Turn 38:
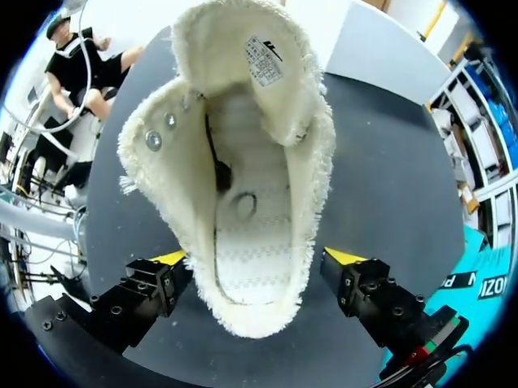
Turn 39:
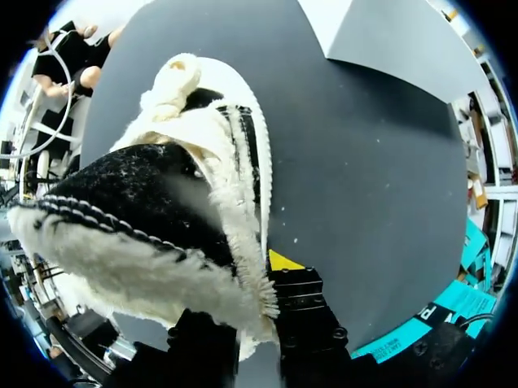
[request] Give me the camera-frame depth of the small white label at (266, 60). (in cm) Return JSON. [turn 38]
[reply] {"answer_cm": 7.0}
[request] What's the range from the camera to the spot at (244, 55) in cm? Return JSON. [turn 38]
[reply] {"answer_cm": 7.9}
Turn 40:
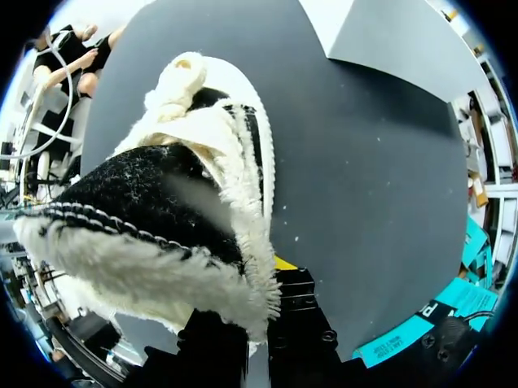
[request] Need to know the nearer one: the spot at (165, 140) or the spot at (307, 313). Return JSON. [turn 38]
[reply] {"answer": "spot at (165, 140)"}
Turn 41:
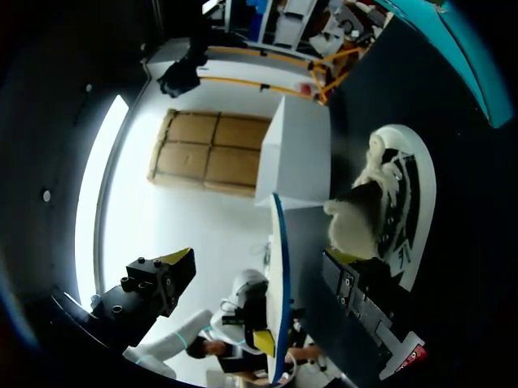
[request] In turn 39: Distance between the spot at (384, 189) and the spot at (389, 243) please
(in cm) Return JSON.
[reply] {"answer_cm": 6.1}
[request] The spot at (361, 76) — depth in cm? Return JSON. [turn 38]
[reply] {"answer_cm": 20.9}
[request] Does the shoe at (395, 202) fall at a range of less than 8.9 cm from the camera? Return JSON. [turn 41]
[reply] {"answer": false}
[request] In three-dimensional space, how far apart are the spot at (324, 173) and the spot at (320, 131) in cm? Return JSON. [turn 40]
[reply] {"answer_cm": 4.0}
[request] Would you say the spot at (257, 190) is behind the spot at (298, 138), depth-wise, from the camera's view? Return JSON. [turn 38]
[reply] {"answer": true}
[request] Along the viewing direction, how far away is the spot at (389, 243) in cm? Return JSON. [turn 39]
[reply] {"answer_cm": 14.2}
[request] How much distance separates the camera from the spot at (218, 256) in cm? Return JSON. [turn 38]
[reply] {"answer_cm": 13.0}
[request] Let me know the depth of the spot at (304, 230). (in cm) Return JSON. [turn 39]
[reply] {"answer_cm": 14.4}
